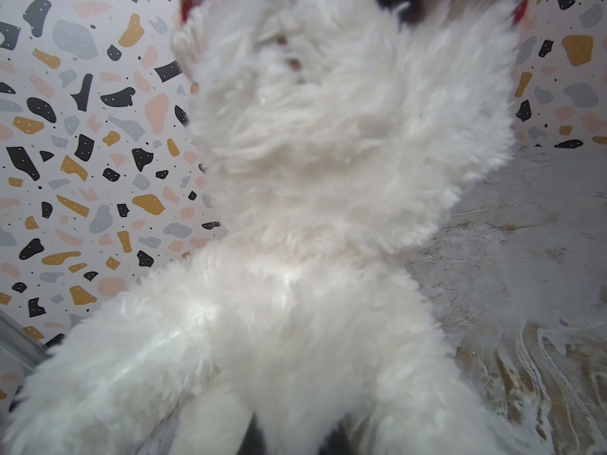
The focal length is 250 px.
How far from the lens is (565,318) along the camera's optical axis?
281mm

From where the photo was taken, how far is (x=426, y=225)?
0.099 metres

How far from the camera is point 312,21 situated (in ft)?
0.257

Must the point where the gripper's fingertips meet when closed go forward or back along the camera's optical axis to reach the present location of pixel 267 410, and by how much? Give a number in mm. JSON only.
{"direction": "back", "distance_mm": 28}

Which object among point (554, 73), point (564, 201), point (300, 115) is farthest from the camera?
point (554, 73)

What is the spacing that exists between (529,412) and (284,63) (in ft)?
1.055

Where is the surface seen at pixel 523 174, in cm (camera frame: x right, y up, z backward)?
(42.2, 9.5, -51.5)

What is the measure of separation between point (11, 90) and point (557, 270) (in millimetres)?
862

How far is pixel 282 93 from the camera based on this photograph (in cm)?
7.9

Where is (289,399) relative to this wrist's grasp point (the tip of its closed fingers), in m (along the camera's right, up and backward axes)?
(0.001, 0.014, 0.028)

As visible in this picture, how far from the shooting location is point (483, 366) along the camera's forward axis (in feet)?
0.875

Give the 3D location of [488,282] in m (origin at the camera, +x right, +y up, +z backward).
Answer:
(0.244, -0.069, -0.346)

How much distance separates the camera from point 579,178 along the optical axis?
0.457 m

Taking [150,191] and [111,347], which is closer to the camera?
[111,347]

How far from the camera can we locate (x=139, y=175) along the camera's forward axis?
0.541 metres

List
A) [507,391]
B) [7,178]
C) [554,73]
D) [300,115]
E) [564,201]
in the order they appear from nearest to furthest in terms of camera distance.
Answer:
1. [300,115]
2. [507,391]
3. [564,201]
4. [7,178]
5. [554,73]

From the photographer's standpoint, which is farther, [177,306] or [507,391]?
[507,391]

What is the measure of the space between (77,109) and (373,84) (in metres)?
0.612

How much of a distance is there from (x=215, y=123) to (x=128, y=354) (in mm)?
76

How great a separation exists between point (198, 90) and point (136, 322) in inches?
3.01

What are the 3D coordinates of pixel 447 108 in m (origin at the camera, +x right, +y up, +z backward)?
(0.049, 0.038, -0.092)

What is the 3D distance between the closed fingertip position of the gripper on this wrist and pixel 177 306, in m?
0.051

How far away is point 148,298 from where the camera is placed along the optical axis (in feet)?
0.305

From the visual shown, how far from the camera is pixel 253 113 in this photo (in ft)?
0.267

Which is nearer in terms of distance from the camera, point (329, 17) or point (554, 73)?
point (329, 17)

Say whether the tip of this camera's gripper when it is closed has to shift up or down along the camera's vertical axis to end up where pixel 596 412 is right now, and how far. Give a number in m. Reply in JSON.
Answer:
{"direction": "down", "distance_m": 0.088}

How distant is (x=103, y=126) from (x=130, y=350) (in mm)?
576
